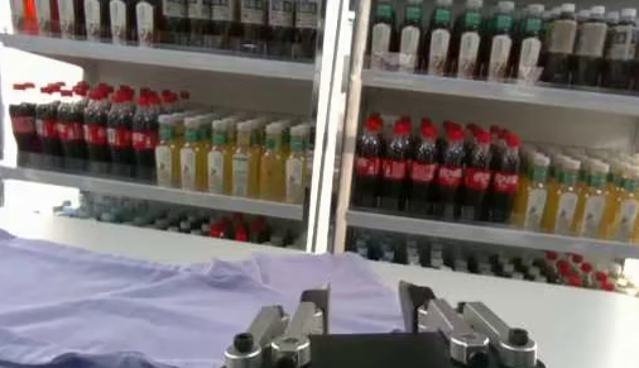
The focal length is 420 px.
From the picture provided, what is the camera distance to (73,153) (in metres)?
1.242

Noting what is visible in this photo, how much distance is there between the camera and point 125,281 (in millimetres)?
458

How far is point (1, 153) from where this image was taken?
2.003 m

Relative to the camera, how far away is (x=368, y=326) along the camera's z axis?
0.398 m

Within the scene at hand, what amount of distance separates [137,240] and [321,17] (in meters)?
0.745

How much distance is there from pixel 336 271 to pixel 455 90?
2.240 feet

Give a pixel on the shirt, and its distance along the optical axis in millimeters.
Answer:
(76,316), 385 millimeters

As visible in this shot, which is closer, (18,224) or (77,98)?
(18,224)

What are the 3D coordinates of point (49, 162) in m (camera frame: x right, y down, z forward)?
(-0.761, -0.059, 1.260)

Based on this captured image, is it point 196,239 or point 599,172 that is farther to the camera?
point 599,172

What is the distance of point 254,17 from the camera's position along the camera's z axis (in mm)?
1127

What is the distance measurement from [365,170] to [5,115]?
1764 mm

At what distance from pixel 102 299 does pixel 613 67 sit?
1154 mm

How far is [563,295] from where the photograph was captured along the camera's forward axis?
49.2 centimetres

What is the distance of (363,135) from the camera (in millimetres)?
1084

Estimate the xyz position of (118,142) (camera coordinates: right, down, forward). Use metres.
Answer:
(-0.547, -0.112, 1.203)

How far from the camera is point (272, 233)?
1.320 m
